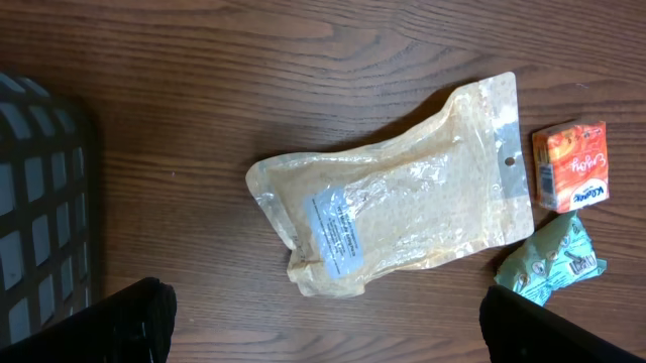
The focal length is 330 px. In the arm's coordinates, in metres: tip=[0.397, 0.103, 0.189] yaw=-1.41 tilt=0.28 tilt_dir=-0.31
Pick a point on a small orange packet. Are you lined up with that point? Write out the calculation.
Small orange packet: pixel (570, 149)
Where the gripper would land: (296, 181)
Error right in the picture ≈ 0.237 m
Error up in the picture ≈ 0.023 m
Picture right, in the arm's axes = (cos(yaw), sin(yaw)) = (cos(-1.41), sin(-1.41)) = (0.160, -0.987)
Picture up, in the arm's axes = (-sin(yaw), cos(yaw)) = (0.987, 0.160)
Move = error right × picture right + error up × picture up = 0.237 × (0.160, -0.987) + 0.023 × (0.987, 0.160) = (0.061, -0.230) m
New position = tip + move = (0.397, 0.103) + (0.061, -0.230) = (0.458, -0.127) m
Length of the move = √(0.061² + (-0.230)²) = 0.238 m
Lined up (within 0.02 m)? 0.238 ≥ 0.02, so no
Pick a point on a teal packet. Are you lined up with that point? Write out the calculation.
Teal packet: pixel (555, 261)
Where the gripper would land: (296, 181)
Error right in the picture ≈ 0.236 m
Error up in the picture ≈ -0.079 m
Picture right, in the arm's axes = (cos(yaw), sin(yaw)) = (cos(-1.41), sin(-1.41)) = (0.160, -0.987)
Picture up, in the arm's axes = (-sin(yaw), cos(yaw)) = (0.987, 0.160)
Move = error right × picture right + error up × picture up = 0.236 × (0.160, -0.987) + (-0.079) × (0.987, 0.160) = (-0.040, -0.246) m
New position = tip + move = (0.397, 0.103) + (-0.040, -0.246) = (0.357, -0.143) m
Length of the move = √((-0.040)² + (-0.246)²) = 0.249 m
Lined up (within 0.02 m)? 0.249 ≥ 0.02, so no
